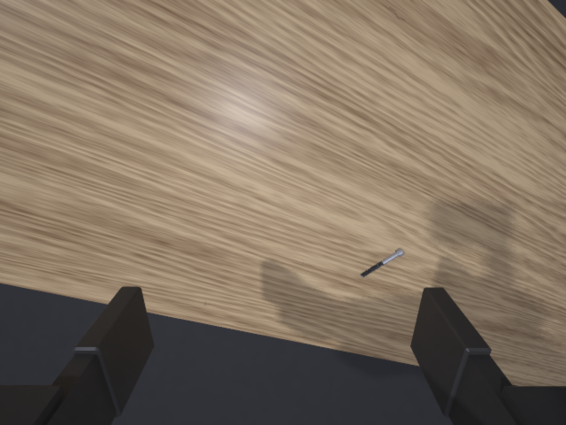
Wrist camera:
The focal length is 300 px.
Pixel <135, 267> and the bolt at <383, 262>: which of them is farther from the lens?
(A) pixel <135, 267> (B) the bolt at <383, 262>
B
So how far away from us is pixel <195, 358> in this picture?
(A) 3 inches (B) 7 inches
B
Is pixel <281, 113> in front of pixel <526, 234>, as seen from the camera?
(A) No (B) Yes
B
